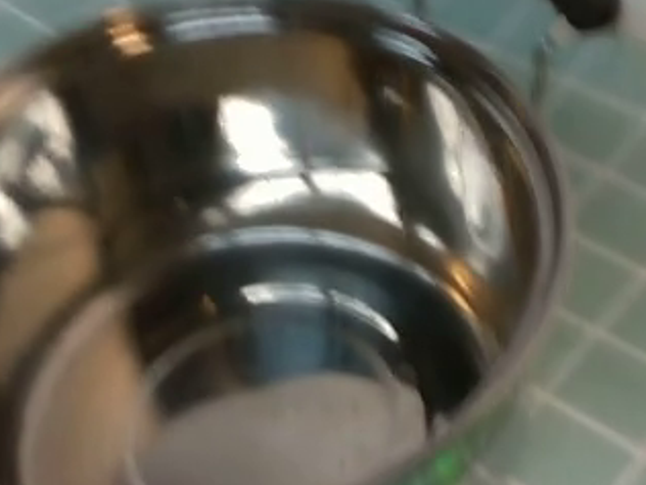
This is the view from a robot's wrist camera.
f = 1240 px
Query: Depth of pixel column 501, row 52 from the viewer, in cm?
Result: Somewhere near 63.6 centimetres.
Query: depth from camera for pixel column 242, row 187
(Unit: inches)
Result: It's about 21.3 inches away.
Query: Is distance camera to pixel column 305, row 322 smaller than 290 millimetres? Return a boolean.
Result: false
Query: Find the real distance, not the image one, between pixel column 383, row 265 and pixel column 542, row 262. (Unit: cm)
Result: Just about 14.1 centimetres.
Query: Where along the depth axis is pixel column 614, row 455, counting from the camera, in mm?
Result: About 490 millimetres.
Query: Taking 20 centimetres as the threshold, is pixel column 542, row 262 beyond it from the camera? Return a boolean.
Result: true
